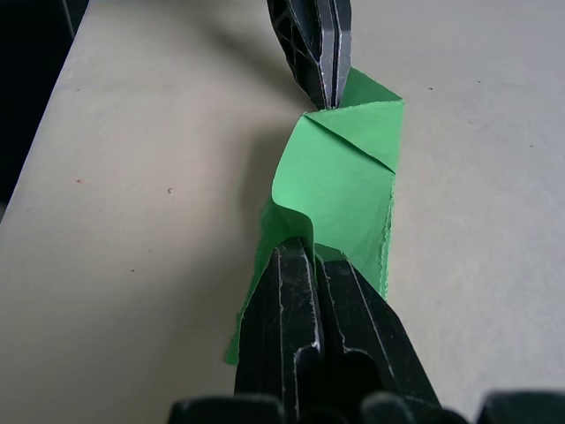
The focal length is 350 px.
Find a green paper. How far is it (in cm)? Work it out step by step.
Location: (332, 193)
Edges: (263, 209), (389, 241)
Span in pixels = √((389 - 263)² + (241 - 209)²) = 130 px
True span ≈ 4.4 cm
Distance = focal length · true span / span in pixels = 350 · 4.4 / 130 = 11.8 cm
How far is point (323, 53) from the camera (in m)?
0.131
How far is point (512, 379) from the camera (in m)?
0.097
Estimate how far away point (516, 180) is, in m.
0.140
